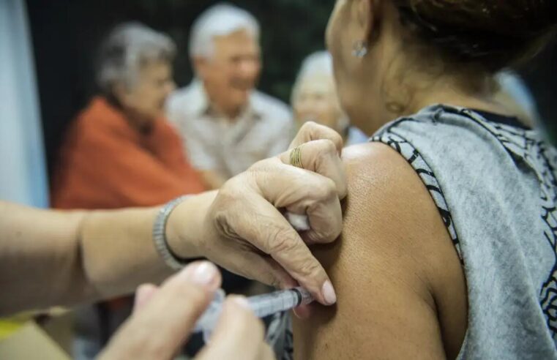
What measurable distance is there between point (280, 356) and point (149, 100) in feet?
6.12

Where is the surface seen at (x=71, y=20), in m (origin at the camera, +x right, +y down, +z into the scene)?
(-1.00, -0.77, 2.36)

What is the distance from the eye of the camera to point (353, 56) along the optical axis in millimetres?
1020

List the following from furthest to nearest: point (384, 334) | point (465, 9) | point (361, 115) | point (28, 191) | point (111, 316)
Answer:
1. point (28, 191)
2. point (111, 316)
3. point (361, 115)
4. point (465, 9)
5. point (384, 334)

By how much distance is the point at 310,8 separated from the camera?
258cm

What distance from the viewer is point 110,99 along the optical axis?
8.00ft

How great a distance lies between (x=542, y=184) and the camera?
2.60 feet

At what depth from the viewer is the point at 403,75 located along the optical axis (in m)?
0.92

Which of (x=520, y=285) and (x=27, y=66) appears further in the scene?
(x=27, y=66)

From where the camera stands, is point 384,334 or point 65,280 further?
point 65,280

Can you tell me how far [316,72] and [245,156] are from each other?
0.63 m

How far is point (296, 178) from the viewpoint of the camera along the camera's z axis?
65 centimetres

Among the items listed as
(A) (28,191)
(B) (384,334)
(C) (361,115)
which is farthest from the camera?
(A) (28,191)

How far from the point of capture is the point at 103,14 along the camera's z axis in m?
2.40

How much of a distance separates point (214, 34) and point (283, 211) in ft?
7.02

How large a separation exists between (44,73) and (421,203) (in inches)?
87.2

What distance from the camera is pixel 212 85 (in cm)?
267

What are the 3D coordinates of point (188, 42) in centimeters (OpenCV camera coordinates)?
(-48, -73, 259)

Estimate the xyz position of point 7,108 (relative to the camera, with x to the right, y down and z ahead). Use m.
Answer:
(-1.27, -0.34, 2.31)

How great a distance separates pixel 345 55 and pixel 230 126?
1.63 m

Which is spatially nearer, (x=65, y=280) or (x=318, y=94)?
(x=65, y=280)

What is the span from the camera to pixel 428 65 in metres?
0.90

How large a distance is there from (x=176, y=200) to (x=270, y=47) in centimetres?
187
